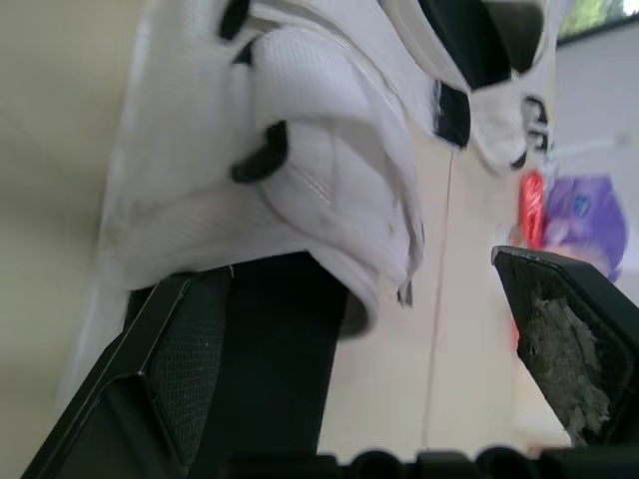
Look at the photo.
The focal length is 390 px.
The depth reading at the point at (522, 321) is nine centimetres.
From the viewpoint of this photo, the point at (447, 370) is twenty-seven centimetres away.
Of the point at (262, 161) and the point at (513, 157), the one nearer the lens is the point at (262, 161).
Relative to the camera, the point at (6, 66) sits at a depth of nine centimetres.
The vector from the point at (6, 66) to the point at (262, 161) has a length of seven centimetres.
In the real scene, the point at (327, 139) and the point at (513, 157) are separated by thirty-eight centimetres, point to point.
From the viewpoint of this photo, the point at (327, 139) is eight centimetres away.
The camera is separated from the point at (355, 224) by nine centimetres.
